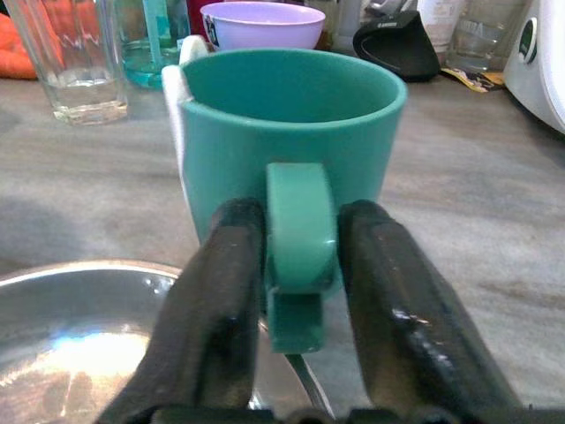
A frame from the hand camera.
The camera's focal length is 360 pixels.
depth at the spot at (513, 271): 18.1 centimetres
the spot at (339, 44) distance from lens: 49.7 centimetres
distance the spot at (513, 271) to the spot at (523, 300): 1.9 centimetres
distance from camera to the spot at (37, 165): 24.8 centimetres
